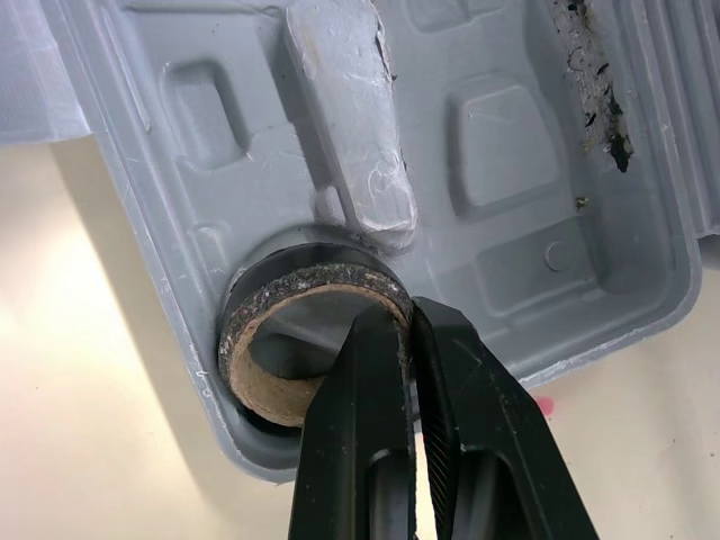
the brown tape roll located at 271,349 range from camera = 10.0 cm
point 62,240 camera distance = 9.5 cm
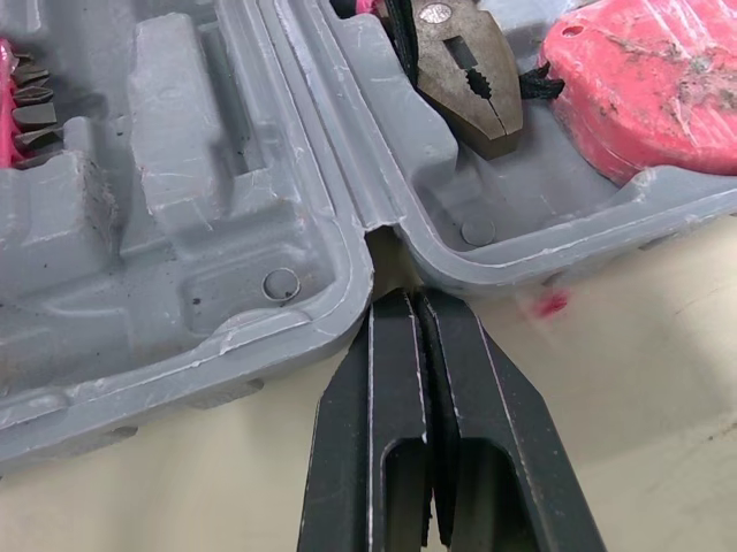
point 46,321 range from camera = 9.5 cm
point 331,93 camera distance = 10.3 cm
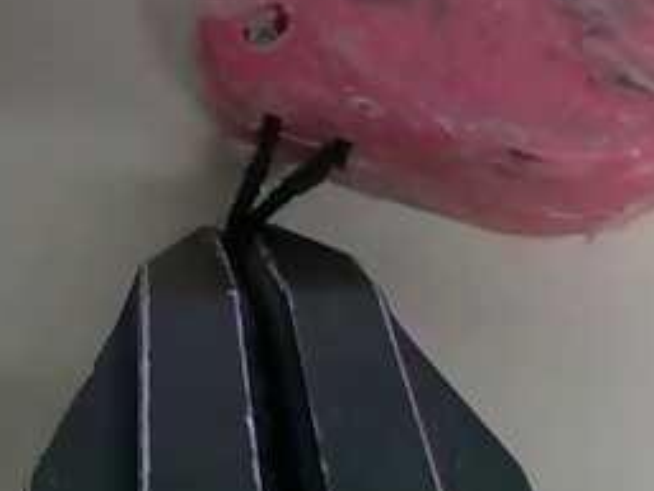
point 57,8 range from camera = 10.5 cm
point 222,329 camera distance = 7.5 cm
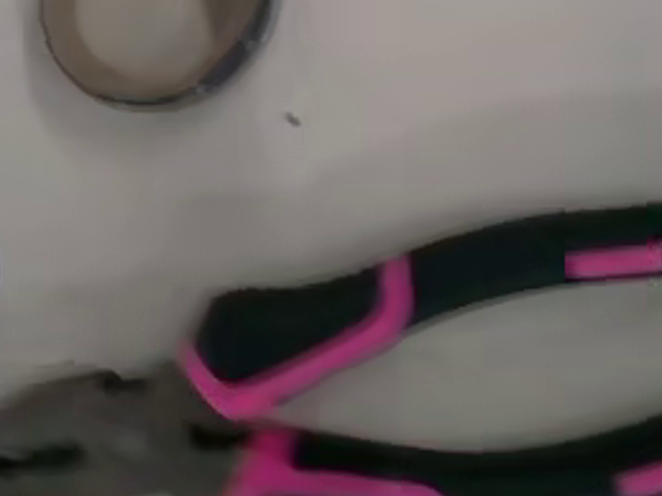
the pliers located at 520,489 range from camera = 17.3 cm
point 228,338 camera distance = 17.3 cm
